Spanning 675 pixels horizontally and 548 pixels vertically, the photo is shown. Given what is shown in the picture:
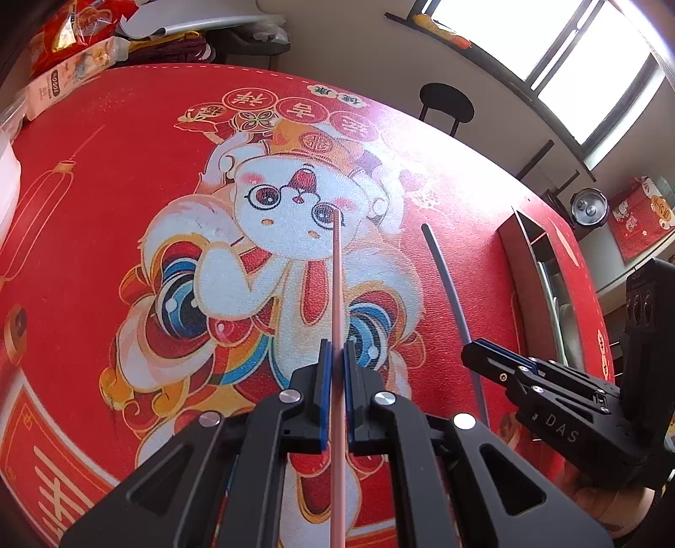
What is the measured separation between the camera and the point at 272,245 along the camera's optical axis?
0.177 meters

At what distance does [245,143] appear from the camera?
0.721ft

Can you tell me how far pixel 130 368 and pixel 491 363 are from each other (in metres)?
0.218

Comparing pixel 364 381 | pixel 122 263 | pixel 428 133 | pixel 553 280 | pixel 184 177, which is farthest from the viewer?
pixel 428 133

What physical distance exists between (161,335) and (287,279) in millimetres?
89

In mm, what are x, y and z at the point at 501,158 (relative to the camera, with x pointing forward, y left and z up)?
(1080, -897, 658)

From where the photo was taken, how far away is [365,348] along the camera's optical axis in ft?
0.537

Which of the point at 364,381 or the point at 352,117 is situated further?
the point at 352,117

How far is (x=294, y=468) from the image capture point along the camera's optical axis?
0.115 meters

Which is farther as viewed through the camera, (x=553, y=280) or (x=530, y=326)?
(x=553, y=280)

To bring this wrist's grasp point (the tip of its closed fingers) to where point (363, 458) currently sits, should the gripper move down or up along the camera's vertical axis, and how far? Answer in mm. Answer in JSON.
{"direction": "down", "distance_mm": 72}

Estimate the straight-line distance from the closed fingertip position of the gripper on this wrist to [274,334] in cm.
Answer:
4.1

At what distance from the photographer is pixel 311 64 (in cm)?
80.5

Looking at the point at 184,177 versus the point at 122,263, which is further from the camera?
the point at 184,177

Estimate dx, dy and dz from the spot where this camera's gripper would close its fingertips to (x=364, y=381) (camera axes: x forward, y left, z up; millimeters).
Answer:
(-36, -11, -4)

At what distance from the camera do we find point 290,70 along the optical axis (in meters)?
0.826

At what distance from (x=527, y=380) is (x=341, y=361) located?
0.103 metres

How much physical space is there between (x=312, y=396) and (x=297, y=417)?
10 mm

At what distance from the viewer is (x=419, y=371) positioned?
0.168 m

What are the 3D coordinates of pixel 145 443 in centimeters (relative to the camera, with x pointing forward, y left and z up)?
(9.2, 10.5, -9.0)

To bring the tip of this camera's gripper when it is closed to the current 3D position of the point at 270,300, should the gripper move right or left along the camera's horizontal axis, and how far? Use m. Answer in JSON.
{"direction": "left", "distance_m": 0.040}

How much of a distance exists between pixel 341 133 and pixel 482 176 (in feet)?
0.868

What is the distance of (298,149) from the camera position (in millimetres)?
238

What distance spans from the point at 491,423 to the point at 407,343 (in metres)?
0.110

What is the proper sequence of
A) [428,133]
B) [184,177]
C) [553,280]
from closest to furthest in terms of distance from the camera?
1. [184,177]
2. [553,280]
3. [428,133]

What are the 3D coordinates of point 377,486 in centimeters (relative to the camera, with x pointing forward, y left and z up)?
(12.1, -2.6, -12.7)

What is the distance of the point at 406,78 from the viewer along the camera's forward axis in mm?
826
